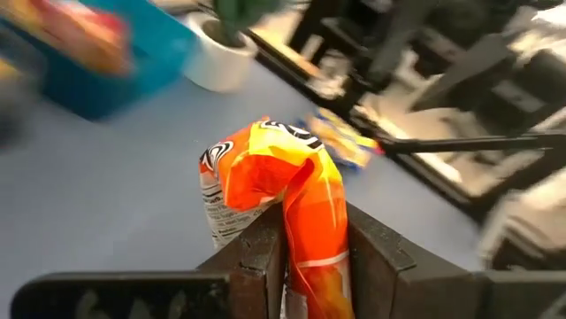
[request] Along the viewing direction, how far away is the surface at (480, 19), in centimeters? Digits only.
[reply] 21.1
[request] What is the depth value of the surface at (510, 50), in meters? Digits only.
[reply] 0.191
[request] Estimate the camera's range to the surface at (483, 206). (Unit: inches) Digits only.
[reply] 23.6
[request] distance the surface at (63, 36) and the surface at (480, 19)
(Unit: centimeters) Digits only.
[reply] 32.6
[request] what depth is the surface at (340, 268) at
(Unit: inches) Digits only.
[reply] 3.2
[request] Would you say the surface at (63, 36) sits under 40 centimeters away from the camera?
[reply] Yes.
